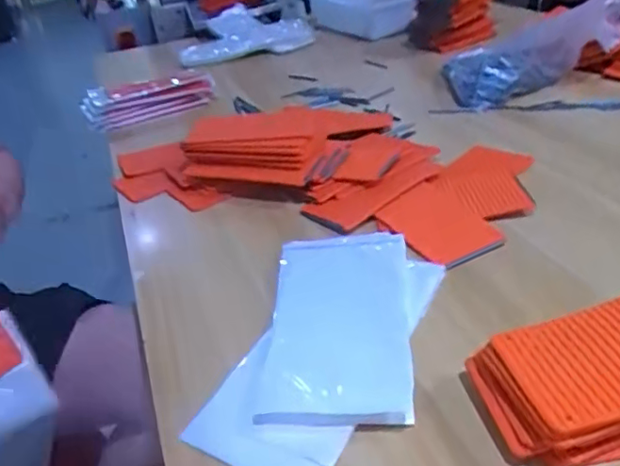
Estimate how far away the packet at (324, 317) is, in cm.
55.1
